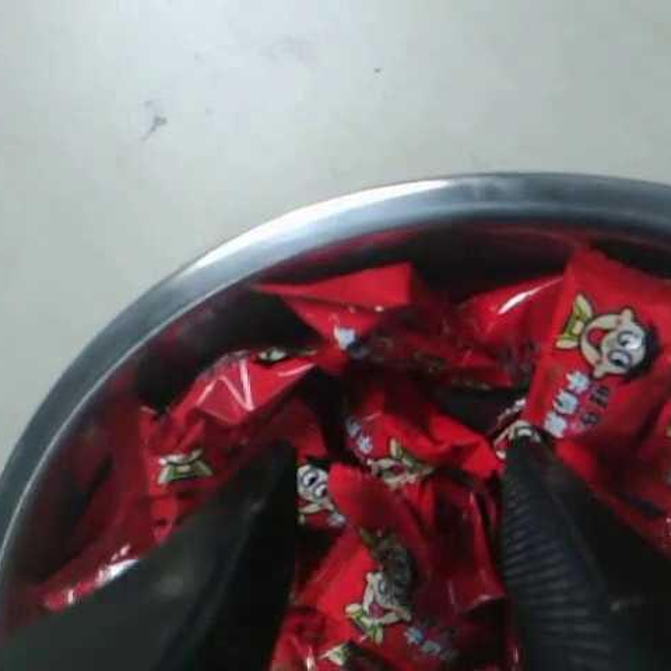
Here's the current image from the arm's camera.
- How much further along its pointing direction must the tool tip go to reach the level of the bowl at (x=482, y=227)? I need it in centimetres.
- 1.3 centimetres
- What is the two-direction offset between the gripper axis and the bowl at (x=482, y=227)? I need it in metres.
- 0.014 metres right, 0.044 metres up
